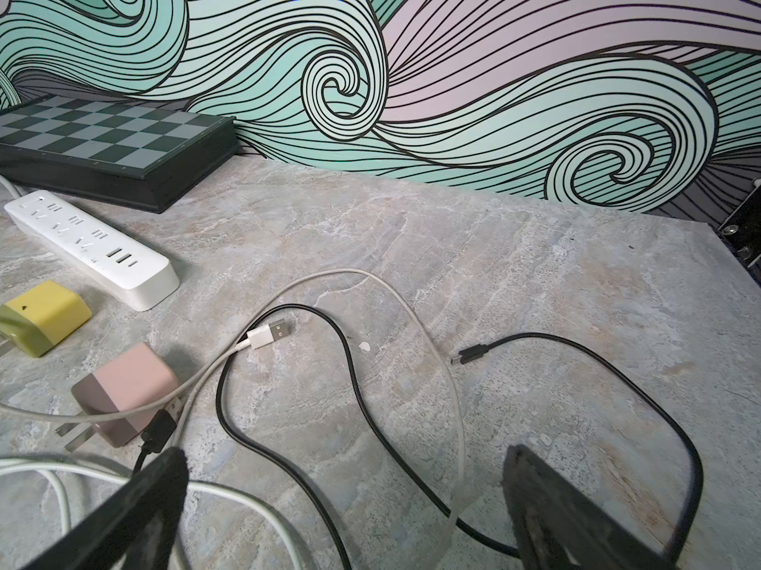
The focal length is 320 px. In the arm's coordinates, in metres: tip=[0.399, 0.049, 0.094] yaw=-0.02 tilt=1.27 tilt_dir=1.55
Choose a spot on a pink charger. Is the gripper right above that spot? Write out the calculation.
Pink charger: at (127, 390)
Spot straight below the gripper: (342, 535)
Error right in the image: about -0.127 m
Error up in the image: about 0.061 m
Image right, in the arm's axes = (cos(yaw), sin(yaw)) = (cos(-0.02), sin(-0.02)) = (1.000, -0.020)
Image up, in the arm's axes = (-sin(yaw), cos(yaw)) = (0.020, 1.000)
Move = error right * image right + error up * image up = -0.127 * (1.000, -0.020) + 0.061 * (0.020, 1.000) = (-0.126, 0.064) m
New position = tip + move = (0.399, 0.049) + (-0.126, 0.064) = (0.273, 0.113) m
Length of the move = sqrt((-0.126)^2 + 0.064^2) = 0.141 m
Lined up (within 0.02 m)? 0.141 >= 0.02, so no
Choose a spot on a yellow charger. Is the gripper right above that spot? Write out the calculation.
Yellow charger: at (38, 316)
Spot straight below the gripper: (342, 535)
Error right in the image: about -0.218 m
Error up in the image: about 0.117 m
Image right, in the arm's axes = (cos(yaw), sin(yaw)) = (cos(-0.02), sin(-0.02)) = (1.000, -0.020)
Image up, in the arm's axes = (-sin(yaw), cos(yaw)) = (0.020, 1.000)
Move = error right * image right + error up * image up = -0.218 * (1.000, -0.020) + 0.117 * (0.020, 1.000) = (-0.216, 0.121) m
New position = tip + move = (0.399, 0.049) + (-0.216, 0.121) = (0.183, 0.170) m
Length of the move = sqrt((-0.216)^2 + 0.121^2) = 0.248 m
Lined up (within 0.02 m)? 0.248 >= 0.02, so no
